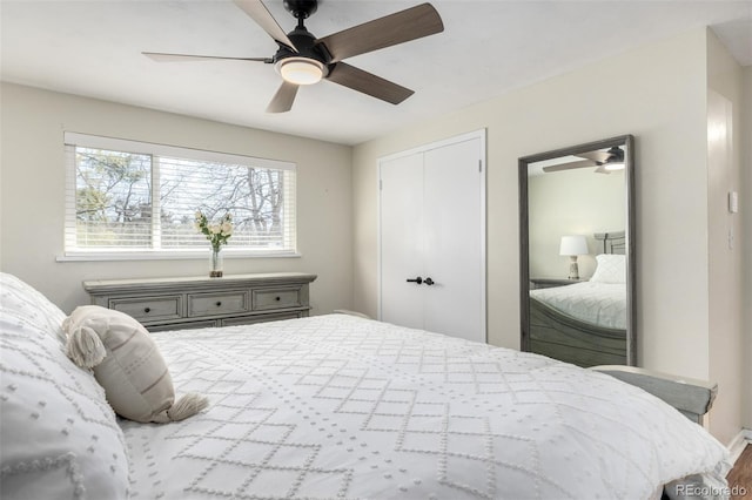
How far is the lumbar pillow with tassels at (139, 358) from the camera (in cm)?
104.3
